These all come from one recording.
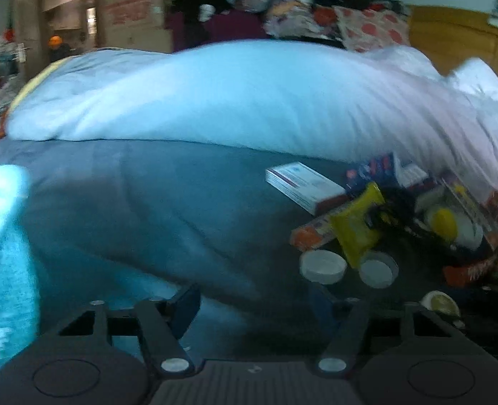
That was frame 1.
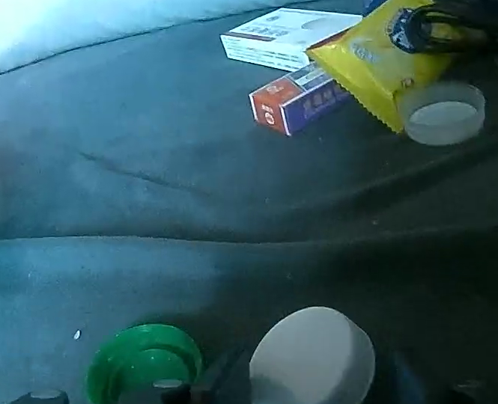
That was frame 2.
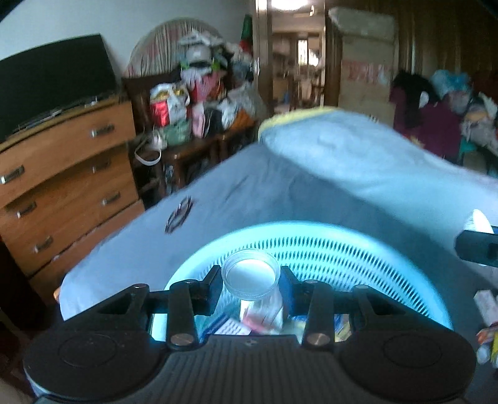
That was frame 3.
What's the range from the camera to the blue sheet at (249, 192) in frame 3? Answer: 67.3 cm.
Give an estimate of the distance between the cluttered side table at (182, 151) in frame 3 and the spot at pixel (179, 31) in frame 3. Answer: 110.2 cm.
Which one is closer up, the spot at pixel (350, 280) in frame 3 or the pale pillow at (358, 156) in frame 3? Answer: The spot at pixel (350, 280) in frame 3.
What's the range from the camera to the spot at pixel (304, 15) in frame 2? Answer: 38.8 cm.
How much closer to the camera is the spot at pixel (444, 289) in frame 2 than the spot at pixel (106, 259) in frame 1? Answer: 6.0 cm.
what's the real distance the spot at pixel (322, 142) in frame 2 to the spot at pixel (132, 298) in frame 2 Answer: 11.8 cm.
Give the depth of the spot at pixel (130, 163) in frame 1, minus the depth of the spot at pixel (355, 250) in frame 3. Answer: 5.2 cm.
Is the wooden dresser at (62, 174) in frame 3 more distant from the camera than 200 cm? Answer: No.
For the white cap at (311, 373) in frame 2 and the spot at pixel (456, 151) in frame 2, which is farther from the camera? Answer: The spot at pixel (456, 151) in frame 2.
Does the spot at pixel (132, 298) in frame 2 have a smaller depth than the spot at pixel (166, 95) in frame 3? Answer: Yes.
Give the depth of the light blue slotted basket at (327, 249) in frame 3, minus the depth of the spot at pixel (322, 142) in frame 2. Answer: 9.8 cm.
